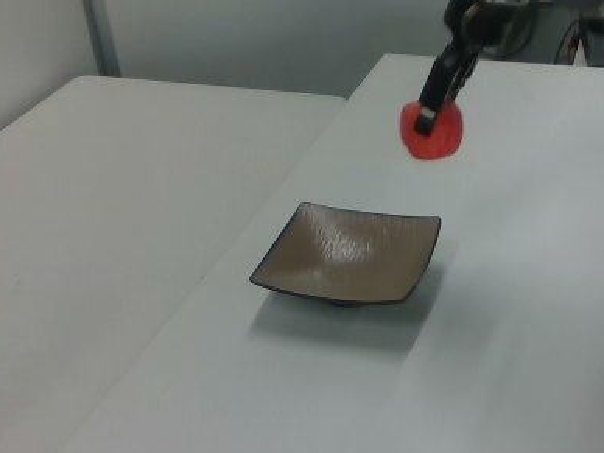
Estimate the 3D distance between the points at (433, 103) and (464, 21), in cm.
9.5
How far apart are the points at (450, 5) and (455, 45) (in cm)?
4.4
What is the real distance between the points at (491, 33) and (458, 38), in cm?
3.6
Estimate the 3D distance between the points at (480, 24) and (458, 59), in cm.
4.6
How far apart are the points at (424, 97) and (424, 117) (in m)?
0.037
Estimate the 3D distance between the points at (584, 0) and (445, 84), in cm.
20.1
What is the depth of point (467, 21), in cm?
104.0
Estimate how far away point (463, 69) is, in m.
1.084
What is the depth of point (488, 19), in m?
1.033
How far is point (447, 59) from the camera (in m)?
1.048
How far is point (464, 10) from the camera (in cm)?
103.6
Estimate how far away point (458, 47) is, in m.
1.059
